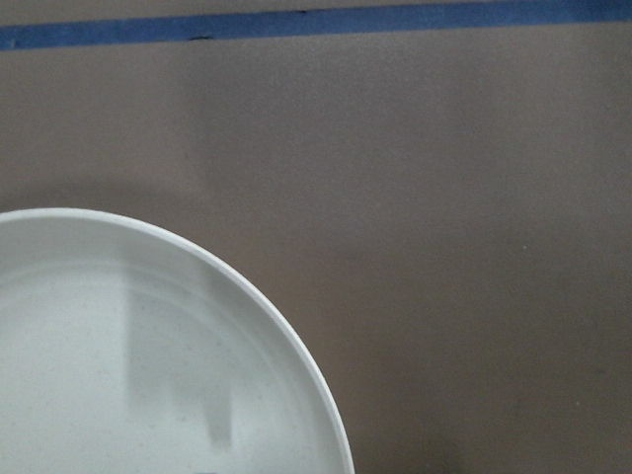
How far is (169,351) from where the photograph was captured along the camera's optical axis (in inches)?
6.87

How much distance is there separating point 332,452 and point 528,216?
0.368 feet

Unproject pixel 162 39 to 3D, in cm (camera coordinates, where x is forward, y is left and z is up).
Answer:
(18.0, 6.1, 7.7)

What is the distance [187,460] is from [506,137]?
0.173m

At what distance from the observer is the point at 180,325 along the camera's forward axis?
0.568 ft

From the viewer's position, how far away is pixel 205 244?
0.584 ft

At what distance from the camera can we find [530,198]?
0.571 ft

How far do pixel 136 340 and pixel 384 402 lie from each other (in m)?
0.098

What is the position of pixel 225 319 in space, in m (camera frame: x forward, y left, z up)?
(0.168, 0.034, -0.031)

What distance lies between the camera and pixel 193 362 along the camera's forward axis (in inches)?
6.85

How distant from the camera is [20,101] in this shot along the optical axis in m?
0.181

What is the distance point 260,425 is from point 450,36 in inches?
6.50

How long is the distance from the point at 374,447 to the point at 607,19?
18.7 cm

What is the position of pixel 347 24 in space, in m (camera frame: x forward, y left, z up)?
(0.177, -0.012, 0.082)

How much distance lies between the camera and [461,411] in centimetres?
17.4

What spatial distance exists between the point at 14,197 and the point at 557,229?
0.212 m

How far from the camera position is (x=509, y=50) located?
0.574 ft

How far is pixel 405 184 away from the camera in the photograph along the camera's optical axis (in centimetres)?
17.6
